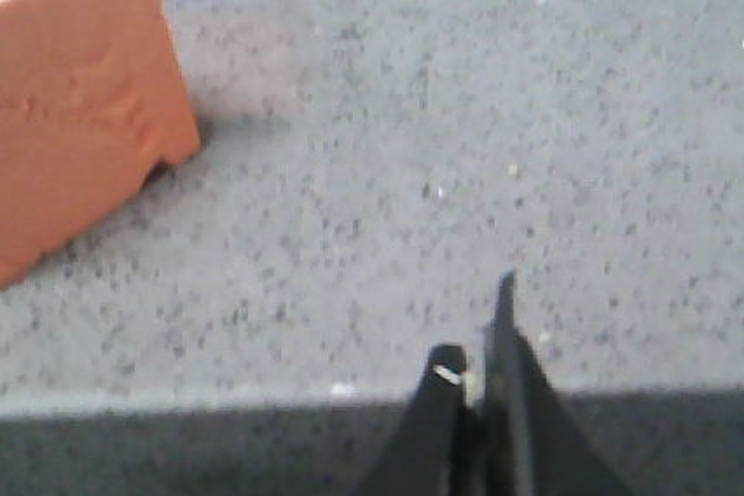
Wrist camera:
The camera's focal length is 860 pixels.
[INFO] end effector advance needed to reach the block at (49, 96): 8.6 cm
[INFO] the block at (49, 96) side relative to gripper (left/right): left
